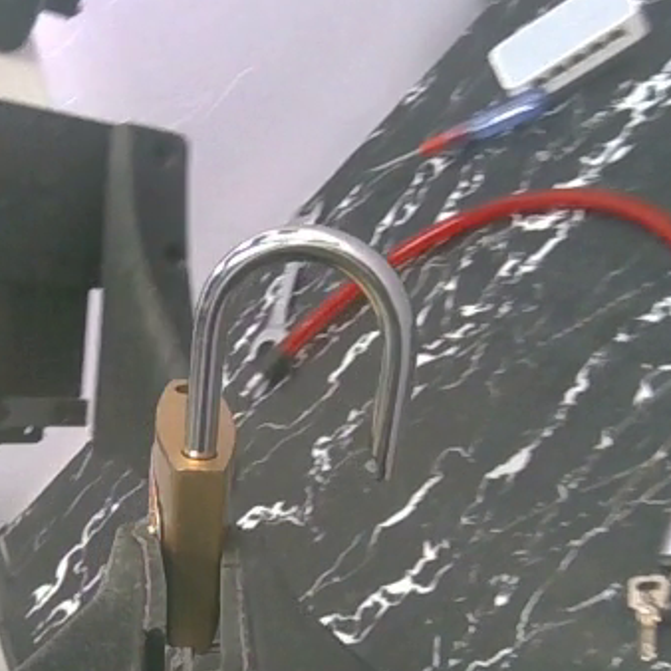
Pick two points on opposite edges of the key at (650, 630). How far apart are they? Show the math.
True span ≈ 4.0 cm
Edge pixels: (650, 576), (650, 660)
Span in the image = 660 − 576 = 84 px
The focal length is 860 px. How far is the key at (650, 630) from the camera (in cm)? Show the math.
Distance = focal length × true span / span in the image = 860 × 4.0 / 84 = 41.0 cm
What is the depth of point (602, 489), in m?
0.457
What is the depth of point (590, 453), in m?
0.473
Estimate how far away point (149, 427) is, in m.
0.238
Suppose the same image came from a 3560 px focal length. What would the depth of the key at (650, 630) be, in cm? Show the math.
Distance = focal length × true span / span in the image = 3560 × 4.0 / 84 = 169.5 cm
